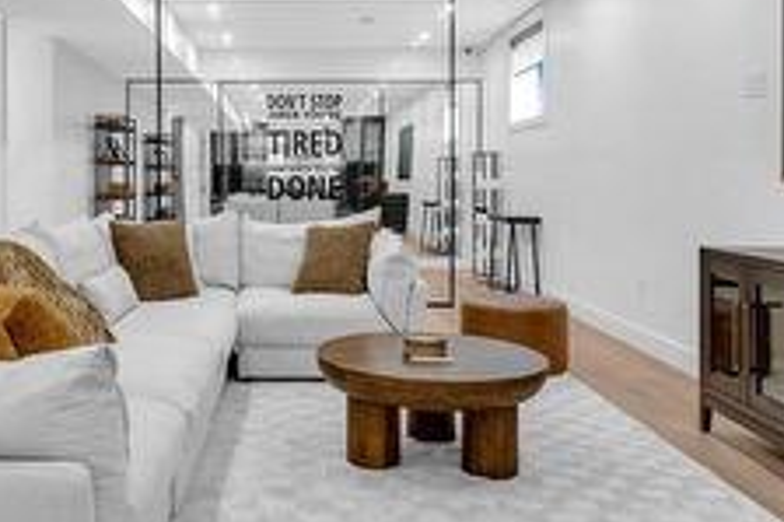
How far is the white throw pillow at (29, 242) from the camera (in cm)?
364.0
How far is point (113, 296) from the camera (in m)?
4.03
